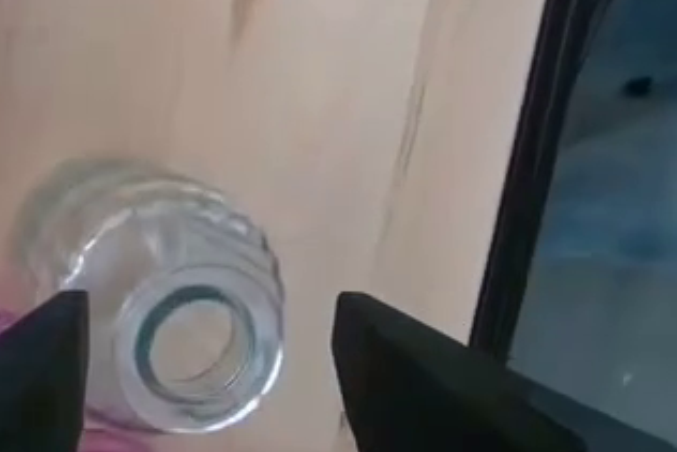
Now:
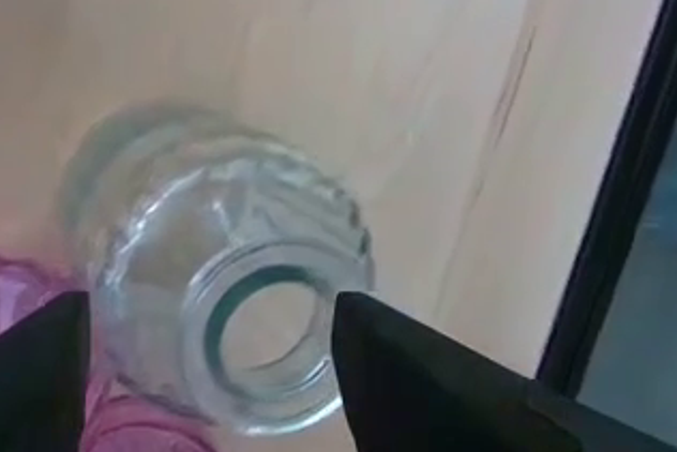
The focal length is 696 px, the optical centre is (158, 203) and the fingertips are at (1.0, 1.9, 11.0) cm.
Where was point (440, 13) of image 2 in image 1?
[343, 70]
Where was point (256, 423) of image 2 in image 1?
[187, 424]
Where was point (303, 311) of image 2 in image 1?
[222, 327]
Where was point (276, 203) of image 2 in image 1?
[194, 235]
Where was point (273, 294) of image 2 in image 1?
[192, 311]
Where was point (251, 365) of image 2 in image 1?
[182, 376]
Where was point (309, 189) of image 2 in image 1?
[224, 223]
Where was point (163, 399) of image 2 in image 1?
[103, 413]
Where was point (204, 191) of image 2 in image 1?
[132, 228]
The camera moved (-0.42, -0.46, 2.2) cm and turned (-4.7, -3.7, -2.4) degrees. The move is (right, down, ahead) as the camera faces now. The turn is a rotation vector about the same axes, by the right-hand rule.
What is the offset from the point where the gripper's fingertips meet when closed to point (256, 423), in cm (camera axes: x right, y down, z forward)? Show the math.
Match in image 1: (187, 424)
Lens distortion: small
Corrected for the turn = (187, 424) rotated by (4.7, 3.7, 2.4) degrees = (223, 365)
Parallax in y = 365 - 423 = -58 px
Pixels from centre = 365 - 203 = 162 px
Depth = (focal length * move down - pixels from centre * move ahead) / parallax = (696 * (-0.46) - 162 * 2.2) / (-58) = (-320.16 - 356.4) / (-58) = -676.56 / (-58) = 11.7 cm
Right of the camera = (x - centre x) * depth / focal length = (256 - 158) * 11.7 / 696 = 1.6 cm
Down from the camera = (y - centre y) * depth / focal length = (423 - 203) * 11.7 / 696 = 3.7 cm
From the fingertips = (right, down, depth) - fingertips = (1.6, 3.7, 11.7) - (1.0, 1.9, 11.0) = (0.6, 1.8, 0.7) cm
If I closed now, would that point be between the fingertips? no
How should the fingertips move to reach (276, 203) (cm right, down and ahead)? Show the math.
Match in image 1: (194, 235)
Lens distortion: small
Corrected for the turn = (194, 235) rotated by (4.7, 3.7, 2.4) degrees = (239, 180)
Parallax in x = 239 - 276 = -37 px
Pixels from centre = 239 - 158 = 81 px
Depth = (focal length * move right - pixels from centre * move ahead) / parallax = (696 * (-0.42) - 81 * 2.2) / (-37) = (-292.32 - 178.2) / (-37) = -470.52 / (-37) = 12.7 cm
Right of the camera = (x - centre x) * depth / focal length = (276 - 158) * 12.7 / 696 = 2.2 cm
Down from the camera = (y - centre y) * depth / focal length = (203 - 203) * 12.7 / 696 = 0.0 cm
From the fingertips = (right, down, depth) - fingertips = (2.2, 0.0, 12.7) - (1.0, 1.9, 11.0) = (1.2, -1.9, 1.7) cm
If I closed now, would that point be between the fingertips? no
